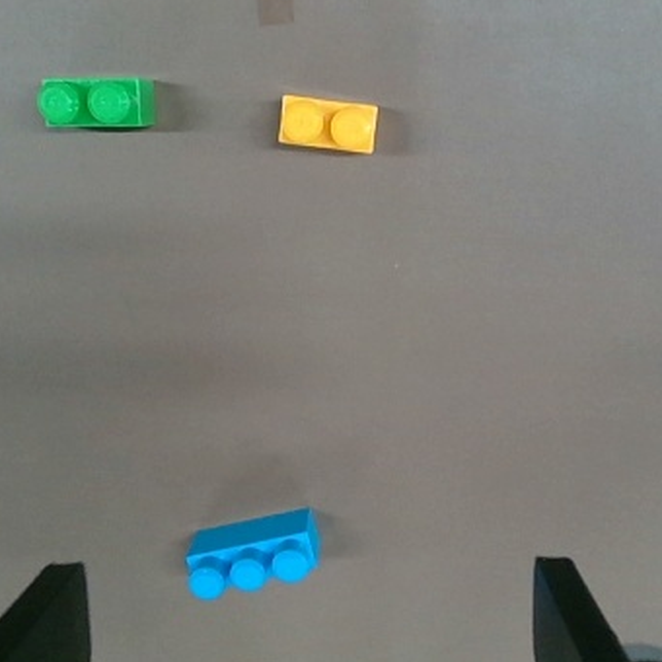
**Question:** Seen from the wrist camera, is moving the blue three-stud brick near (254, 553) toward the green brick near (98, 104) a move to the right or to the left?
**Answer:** left

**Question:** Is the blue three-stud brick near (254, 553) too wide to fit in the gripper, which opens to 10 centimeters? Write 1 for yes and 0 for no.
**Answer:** 0

